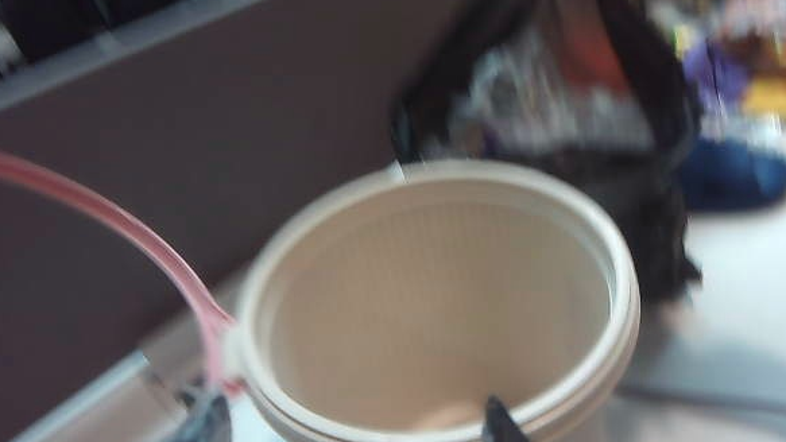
### Along the approach vector, what's the offset from the TCP to the trash can at [436, 309] (cm)? Reply in plain English.
Roughly 34.5 centimeters.

### Determine the left-right offset of the trash can at [436, 309] from the fingertips. I need it in cm. Reply in plain English.
Roughly 2.6 centimeters right for the trash can at [436, 309].

